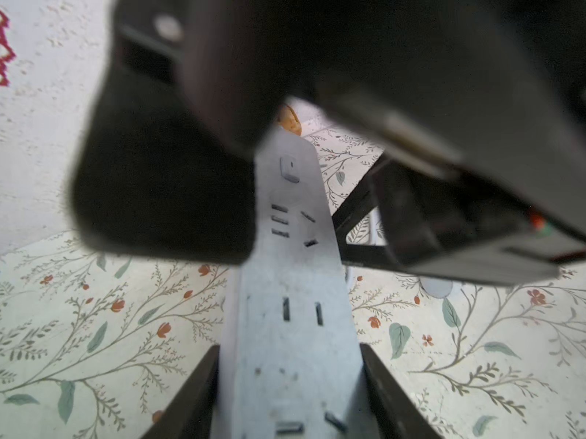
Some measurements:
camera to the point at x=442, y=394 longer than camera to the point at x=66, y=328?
nope
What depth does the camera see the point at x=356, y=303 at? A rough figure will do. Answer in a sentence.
It's about 10 inches away.
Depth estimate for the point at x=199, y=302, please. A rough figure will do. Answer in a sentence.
It's about 11 inches away.
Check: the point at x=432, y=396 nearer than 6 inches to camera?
nope
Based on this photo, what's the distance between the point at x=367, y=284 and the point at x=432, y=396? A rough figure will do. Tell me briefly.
approx 4 inches
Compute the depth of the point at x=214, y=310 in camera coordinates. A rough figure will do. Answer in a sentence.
It's about 11 inches away.
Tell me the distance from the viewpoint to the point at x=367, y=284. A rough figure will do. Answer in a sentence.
Its depth is about 11 inches.
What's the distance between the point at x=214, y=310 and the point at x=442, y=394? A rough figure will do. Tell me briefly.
About 9 inches apart.
